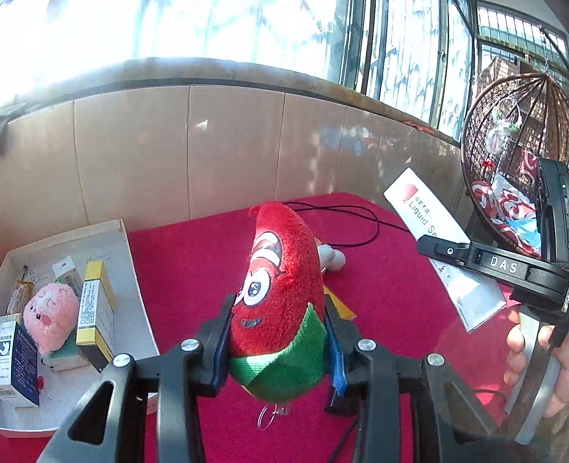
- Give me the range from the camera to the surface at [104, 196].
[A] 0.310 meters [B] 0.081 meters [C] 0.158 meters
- [A] 0.310 meters
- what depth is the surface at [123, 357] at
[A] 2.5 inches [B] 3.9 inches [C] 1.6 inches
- [A] 2.5 inches
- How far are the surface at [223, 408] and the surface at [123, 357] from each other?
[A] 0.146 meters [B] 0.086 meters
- [A] 0.146 meters
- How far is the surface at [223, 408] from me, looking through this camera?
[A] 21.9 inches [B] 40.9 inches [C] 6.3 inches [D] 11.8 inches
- [C] 6.3 inches
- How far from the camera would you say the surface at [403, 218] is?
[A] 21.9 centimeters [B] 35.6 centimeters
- [A] 21.9 centimeters
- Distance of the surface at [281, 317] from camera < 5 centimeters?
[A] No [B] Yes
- [A] No
